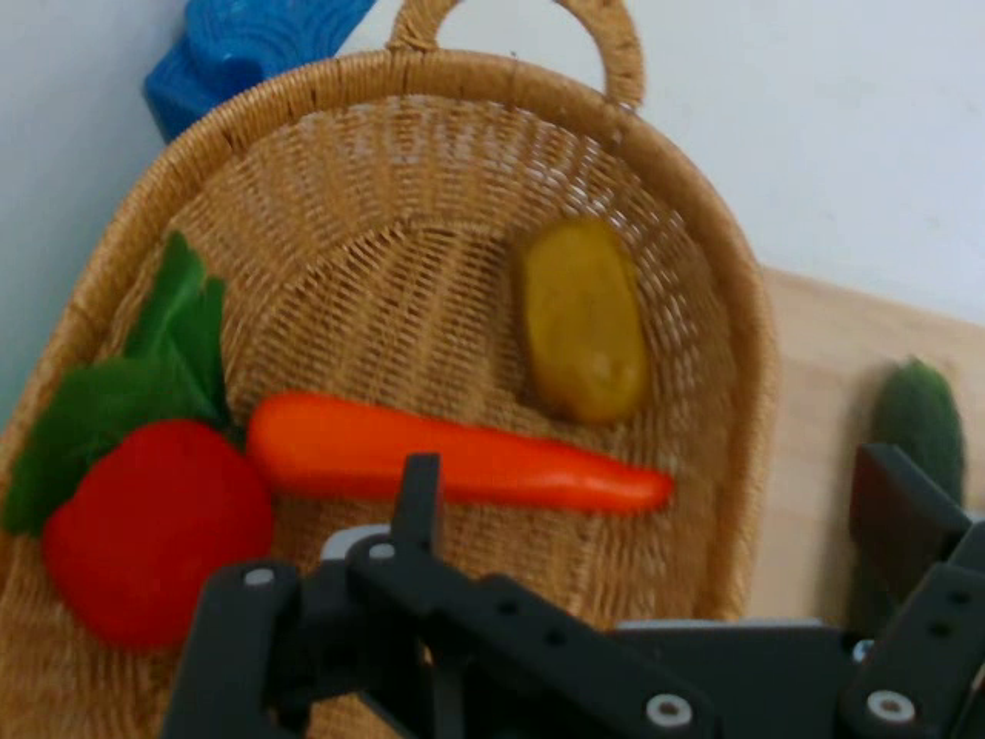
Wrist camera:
**How wide must the gripper open to fit around the brownish potato? No need to be exact. Tell me briefly.**
Just about 2 inches.

**How far is the carrot from me, looking through this camera? No need to be exact. Answer in a sentence.**
I'd estimate 15 inches.

**Tell me the actual length of the brownish potato. No need to be exact. Tell me briefly.**
4 inches.

**which of the basket and the brownish potato does the camera see from farther away
Answer in a sentence.**
The basket is the farther one.

**What's the camera's distance to the red tomato? No need to be exact. Tell me briefly.**
Roughly 13 inches from the viewpoint.

